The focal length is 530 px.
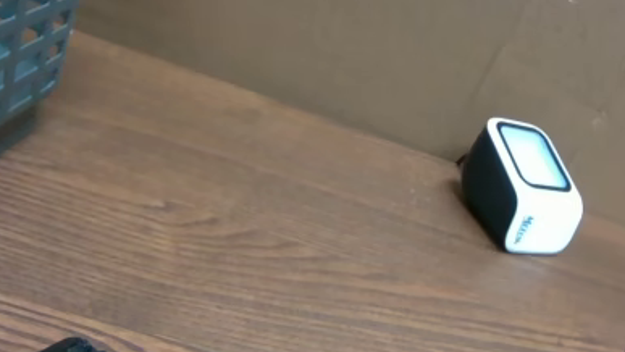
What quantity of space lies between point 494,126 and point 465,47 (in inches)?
4.41

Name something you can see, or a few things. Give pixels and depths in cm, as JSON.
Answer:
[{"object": "brown wall", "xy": [317, 4], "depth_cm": 58.4}]

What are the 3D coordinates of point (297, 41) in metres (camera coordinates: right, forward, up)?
(-0.016, 0.606, 0.154)

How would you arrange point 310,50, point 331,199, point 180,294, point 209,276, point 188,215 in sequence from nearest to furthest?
point 180,294 → point 209,276 → point 188,215 → point 331,199 → point 310,50

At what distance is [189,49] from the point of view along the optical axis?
0.628 meters

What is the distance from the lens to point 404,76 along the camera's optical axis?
23.85 inches

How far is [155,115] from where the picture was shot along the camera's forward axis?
504 millimetres

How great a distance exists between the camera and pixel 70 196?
14.69 inches

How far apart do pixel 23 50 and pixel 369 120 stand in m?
0.388

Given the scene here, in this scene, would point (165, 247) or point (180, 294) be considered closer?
point (180, 294)

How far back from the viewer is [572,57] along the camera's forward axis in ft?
1.859

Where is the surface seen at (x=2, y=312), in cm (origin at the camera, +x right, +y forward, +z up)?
(-16.0, 28.1, -7.1)

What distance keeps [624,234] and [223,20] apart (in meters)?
0.547

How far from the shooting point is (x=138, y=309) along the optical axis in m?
0.308

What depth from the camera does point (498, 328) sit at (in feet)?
1.291

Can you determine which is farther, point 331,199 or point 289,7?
point 289,7

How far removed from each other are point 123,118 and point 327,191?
0.635 feet

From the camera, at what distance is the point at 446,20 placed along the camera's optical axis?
57.0cm
